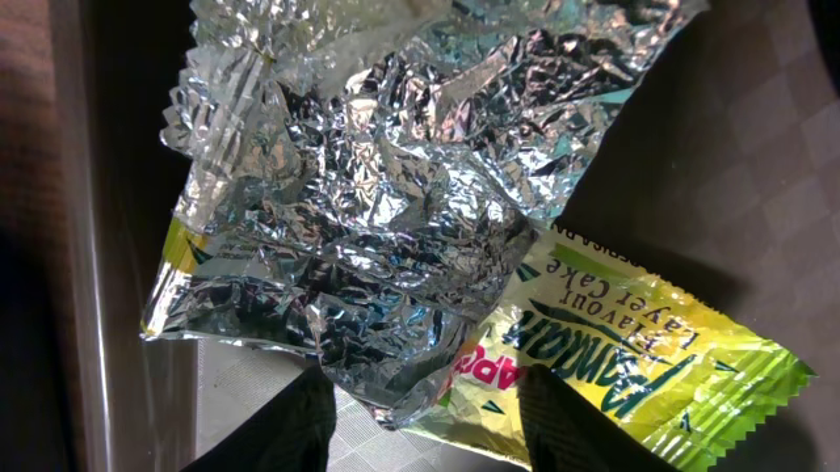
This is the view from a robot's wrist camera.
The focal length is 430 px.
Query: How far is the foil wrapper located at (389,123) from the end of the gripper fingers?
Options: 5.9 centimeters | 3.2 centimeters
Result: 5.9 centimeters
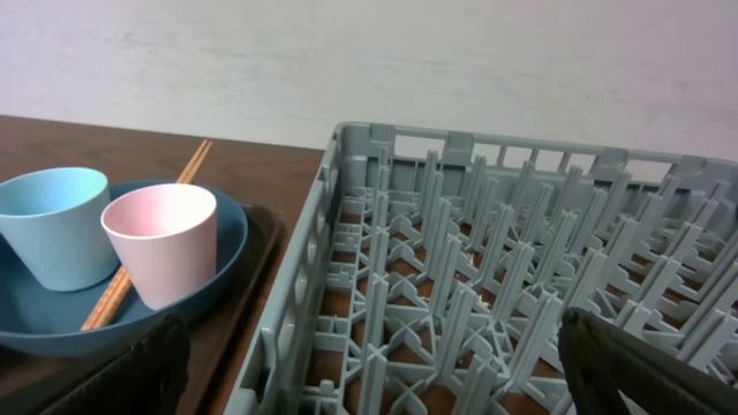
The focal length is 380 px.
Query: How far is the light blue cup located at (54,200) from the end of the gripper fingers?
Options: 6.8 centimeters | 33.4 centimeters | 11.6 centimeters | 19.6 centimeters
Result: 33.4 centimeters
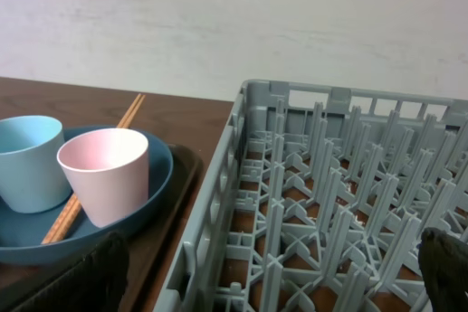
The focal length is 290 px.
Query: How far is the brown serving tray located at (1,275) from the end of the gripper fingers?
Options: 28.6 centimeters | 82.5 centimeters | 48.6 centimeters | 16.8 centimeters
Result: 28.6 centimeters
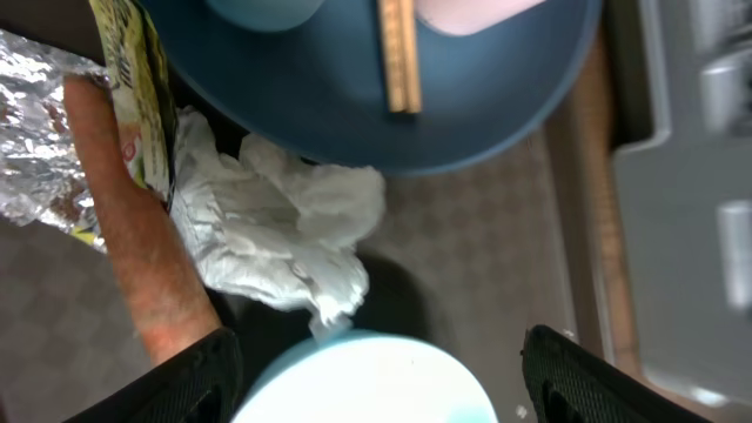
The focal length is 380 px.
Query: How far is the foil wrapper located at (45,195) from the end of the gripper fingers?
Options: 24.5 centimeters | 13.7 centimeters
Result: 13.7 centimeters
